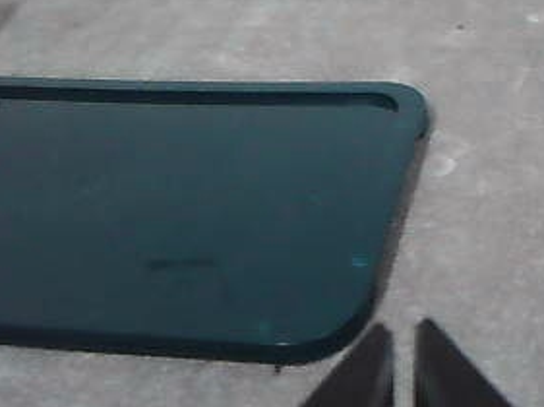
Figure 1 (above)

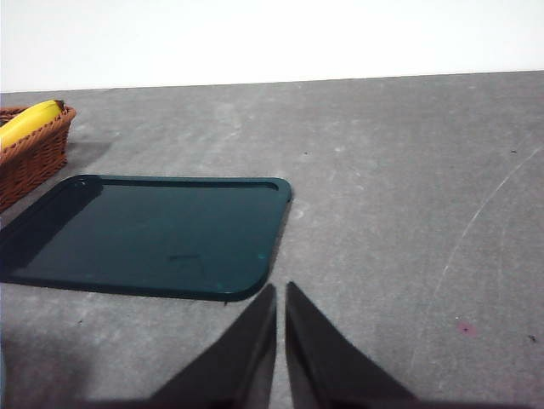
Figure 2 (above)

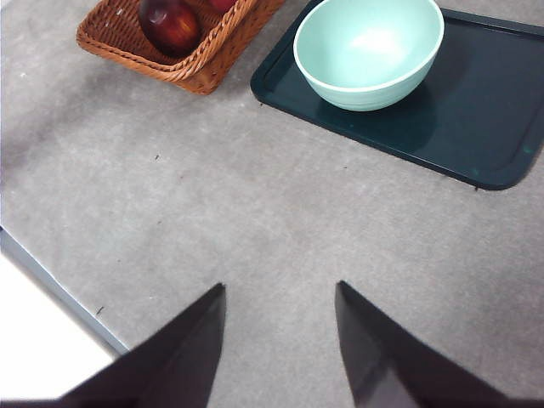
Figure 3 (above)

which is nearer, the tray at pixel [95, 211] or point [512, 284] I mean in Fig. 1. point [512, 284]
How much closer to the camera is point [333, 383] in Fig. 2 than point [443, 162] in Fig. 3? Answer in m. 0.238 meters
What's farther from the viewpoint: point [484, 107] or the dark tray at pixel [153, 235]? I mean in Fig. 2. point [484, 107]
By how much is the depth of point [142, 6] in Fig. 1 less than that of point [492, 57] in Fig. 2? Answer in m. 0.094 meters
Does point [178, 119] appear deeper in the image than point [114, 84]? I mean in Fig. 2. no
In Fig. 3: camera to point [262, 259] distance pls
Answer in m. 0.319 meters
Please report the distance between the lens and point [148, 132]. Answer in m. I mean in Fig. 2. 0.563 meters
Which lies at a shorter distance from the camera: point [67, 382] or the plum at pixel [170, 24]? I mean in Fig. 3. point [67, 382]
